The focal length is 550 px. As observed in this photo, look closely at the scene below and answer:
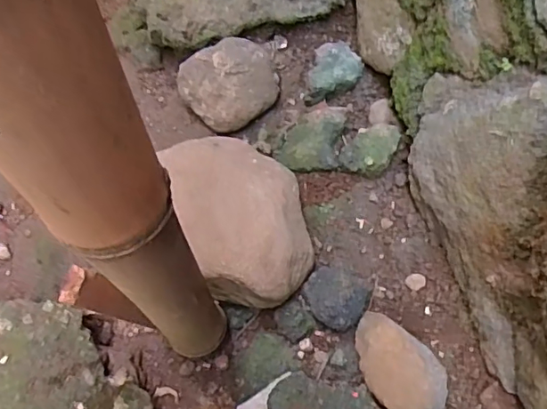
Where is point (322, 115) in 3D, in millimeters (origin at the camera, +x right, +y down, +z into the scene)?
(67, -121, 740)

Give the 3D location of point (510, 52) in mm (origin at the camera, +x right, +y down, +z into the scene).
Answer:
(220, -141, 508)

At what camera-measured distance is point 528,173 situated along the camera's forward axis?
18.57 inches

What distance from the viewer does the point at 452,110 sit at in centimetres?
59.4

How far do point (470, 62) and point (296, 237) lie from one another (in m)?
0.262

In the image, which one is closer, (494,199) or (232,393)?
(494,199)

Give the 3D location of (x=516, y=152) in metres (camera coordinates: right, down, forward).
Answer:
(0.213, -0.046, 0.482)

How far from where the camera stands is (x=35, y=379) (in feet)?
1.935

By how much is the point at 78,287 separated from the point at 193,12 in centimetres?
52.9

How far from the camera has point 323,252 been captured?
671mm

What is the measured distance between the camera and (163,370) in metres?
0.649

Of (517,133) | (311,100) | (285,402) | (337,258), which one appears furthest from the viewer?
(311,100)

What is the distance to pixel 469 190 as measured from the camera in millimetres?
545

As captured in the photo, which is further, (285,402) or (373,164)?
(373,164)

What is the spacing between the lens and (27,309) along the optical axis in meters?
0.624

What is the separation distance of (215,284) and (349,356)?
16.9cm

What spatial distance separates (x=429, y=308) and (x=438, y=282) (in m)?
0.032

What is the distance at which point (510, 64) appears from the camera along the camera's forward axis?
1.686 ft

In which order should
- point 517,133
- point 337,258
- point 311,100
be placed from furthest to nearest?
point 311,100 > point 337,258 > point 517,133

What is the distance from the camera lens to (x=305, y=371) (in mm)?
591

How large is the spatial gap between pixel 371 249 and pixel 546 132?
265 millimetres

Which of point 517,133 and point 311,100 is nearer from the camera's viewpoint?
point 517,133

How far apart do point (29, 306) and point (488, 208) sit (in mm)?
507
